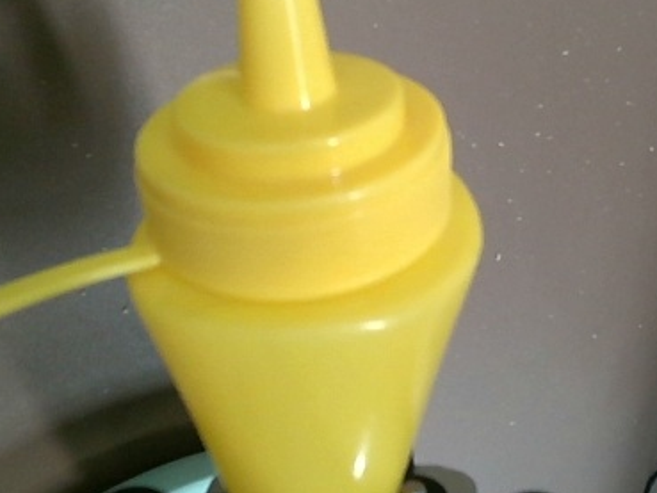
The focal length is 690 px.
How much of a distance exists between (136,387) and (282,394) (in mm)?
181

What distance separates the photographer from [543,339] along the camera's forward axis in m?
0.382

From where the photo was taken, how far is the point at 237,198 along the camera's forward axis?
2.65 inches

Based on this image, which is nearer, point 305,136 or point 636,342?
point 305,136

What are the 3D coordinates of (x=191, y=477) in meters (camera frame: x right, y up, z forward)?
(-0.043, -0.073, 0.231)

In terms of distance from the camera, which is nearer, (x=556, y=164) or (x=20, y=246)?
(x=20, y=246)

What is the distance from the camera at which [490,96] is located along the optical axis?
0.254 m

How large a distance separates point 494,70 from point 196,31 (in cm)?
11.5

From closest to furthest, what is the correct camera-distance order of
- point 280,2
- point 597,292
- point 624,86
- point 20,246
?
point 280,2 → point 20,246 → point 624,86 → point 597,292

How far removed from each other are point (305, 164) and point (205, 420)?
0.105 feet

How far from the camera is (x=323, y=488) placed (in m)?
0.084

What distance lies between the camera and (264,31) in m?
0.068

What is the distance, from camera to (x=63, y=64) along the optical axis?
17.4 centimetres

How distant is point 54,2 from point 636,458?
0.592 m

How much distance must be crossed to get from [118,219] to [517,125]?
0.156 meters

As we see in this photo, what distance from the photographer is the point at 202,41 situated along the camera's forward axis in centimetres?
18.7

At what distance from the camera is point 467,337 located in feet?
1.108

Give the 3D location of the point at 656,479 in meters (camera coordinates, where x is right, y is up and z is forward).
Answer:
(0.313, -0.223, 0.645)

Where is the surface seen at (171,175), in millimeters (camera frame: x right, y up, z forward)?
(-16, 7, 71)

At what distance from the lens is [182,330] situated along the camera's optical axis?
72 millimetres

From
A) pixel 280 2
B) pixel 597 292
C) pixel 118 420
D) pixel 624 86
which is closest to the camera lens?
pixel 280 2

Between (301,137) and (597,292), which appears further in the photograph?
(597,292)
